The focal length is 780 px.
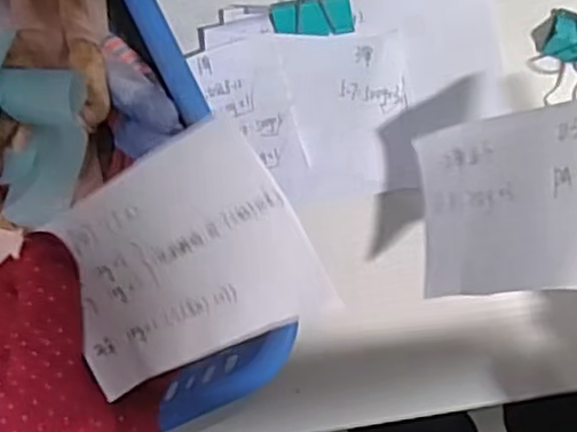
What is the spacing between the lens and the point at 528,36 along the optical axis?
40.0 centimetres

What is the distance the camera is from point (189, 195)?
0.902ft

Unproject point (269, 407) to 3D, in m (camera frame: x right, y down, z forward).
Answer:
(-0.010, 0.104, 0.425)

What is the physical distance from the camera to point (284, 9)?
40.1 centimetres

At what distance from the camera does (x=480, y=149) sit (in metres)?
0.34

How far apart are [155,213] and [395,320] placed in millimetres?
185

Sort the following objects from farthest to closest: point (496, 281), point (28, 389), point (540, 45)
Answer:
point (540, 45) > point (496, 281) > point (28, 389)

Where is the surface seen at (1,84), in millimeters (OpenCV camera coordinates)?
(-137, -63, 370)

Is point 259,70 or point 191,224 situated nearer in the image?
point 191,224

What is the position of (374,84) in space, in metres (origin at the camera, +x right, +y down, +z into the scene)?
(0.045, -0.069, 0.404)

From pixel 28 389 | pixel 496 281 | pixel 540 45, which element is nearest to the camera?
pixel 28 389

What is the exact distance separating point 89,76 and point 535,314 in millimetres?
260

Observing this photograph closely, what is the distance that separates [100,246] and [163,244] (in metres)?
0.03

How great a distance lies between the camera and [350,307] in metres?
0.42

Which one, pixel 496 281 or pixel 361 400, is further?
pixel 361 400

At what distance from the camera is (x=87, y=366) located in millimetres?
305

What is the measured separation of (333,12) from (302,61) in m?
0.03

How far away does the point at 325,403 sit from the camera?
42.9 cm

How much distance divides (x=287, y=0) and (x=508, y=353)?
22.2cm

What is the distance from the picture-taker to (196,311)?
0.29 meters

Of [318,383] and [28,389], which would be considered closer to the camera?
[28,389]

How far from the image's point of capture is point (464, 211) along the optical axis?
0.35 metres
